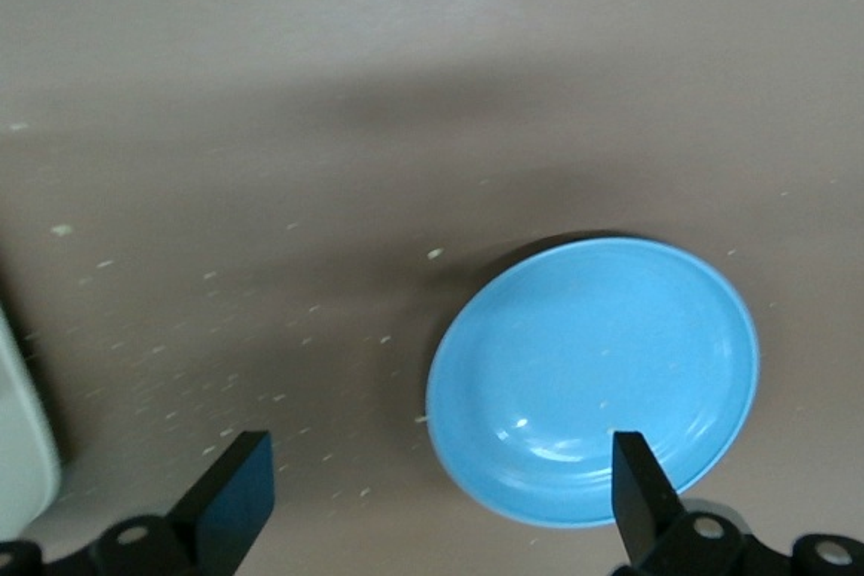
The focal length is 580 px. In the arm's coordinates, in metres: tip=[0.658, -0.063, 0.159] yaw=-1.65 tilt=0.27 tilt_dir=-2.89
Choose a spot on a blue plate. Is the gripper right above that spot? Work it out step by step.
Blue plate: at (597, 375)
Where the gripper would land: (433, 233)
Offset right in the picture ≈ 0.096 m
Offset up in the picture ≈ -0.097 m
Picture right, in the arm's axes = (cos(yaw), sin(yaw)) = (cos(-1.65), sin(-1.65)) = (-0.079, -0.997)
Picture up, in the arm's axes = (-sin(yaw), cos(yaw)) = (0.997, -0.079)
Move = offset right * picture right + offset up * picture up = 0.096 * (-0.079, -0.997) + (-0.097) * (0.997, -0.079) = (-0.104, -0.088) m
Target = tip + move = (0.658, -0.063) + (-0.104, -0.088) = (0.554, -0.151) m
Distance to move = sqrt((-0.104)^2 + (-0.088)^2) = 0.136 m
Lined up (within 0.02 m)? 0.136 >= 0.02, so no
